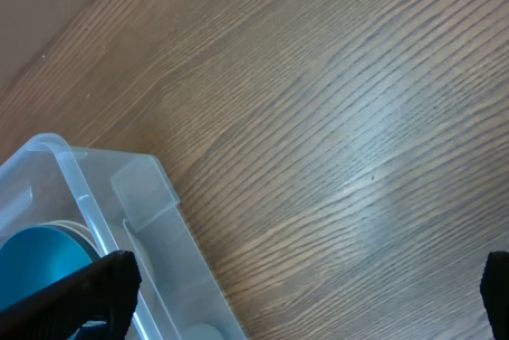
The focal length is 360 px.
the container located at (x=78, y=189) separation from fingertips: 0.278 m.
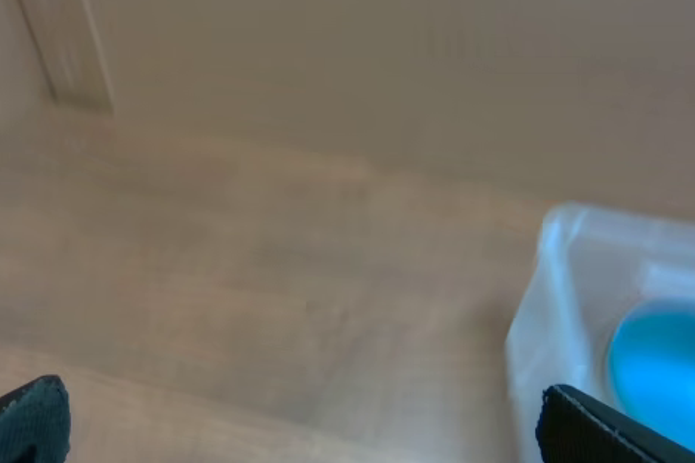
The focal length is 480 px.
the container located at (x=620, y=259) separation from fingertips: 0.395 m.
